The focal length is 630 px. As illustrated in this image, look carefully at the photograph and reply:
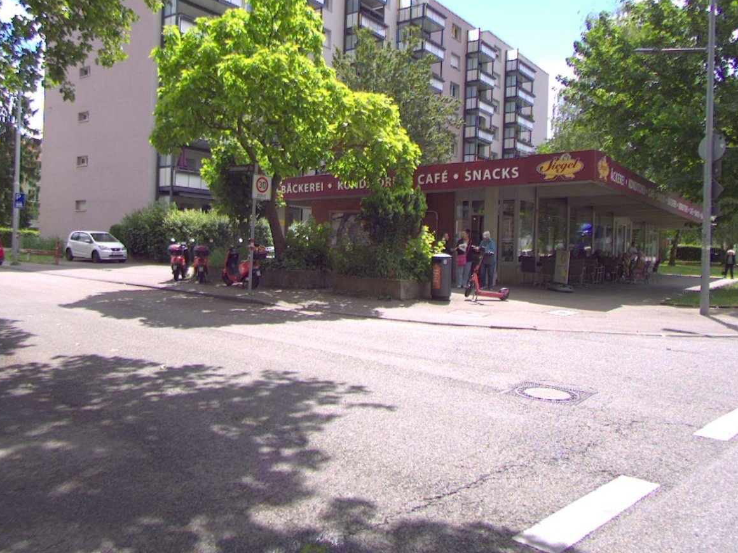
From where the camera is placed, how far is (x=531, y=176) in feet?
59.1

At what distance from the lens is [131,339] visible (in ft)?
28.9

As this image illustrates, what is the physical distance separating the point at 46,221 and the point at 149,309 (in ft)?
108

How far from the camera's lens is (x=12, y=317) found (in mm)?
10289

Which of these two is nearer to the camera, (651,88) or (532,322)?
(532,322)

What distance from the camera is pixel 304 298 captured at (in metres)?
15.0

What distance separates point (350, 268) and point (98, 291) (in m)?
6.33

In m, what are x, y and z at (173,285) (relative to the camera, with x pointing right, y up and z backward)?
(-5.36, -0.25, -16.79)

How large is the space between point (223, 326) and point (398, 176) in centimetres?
912

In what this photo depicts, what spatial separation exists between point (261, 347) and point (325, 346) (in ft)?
2.97

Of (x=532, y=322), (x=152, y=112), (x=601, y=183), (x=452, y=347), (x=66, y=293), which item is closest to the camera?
(x=452, y=347)

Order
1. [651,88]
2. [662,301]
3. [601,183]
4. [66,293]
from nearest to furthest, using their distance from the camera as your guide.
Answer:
[66,293], [662,301], [601,183], [651,88]

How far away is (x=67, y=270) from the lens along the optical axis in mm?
21680

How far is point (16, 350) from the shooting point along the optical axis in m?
7.78

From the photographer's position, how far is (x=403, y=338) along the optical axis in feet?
32.8

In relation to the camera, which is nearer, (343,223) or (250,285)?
(250,285)

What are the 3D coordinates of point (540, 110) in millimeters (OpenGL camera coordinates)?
(20623, 19630, -80850)

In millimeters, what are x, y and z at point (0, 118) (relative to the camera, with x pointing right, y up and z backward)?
(-42646, 17633, -66947)

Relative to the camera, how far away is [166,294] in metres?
15.0

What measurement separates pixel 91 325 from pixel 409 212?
27.3 feet

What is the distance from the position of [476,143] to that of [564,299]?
50.2m

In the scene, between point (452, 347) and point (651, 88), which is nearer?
point (452, 347)

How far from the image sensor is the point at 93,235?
100 ft
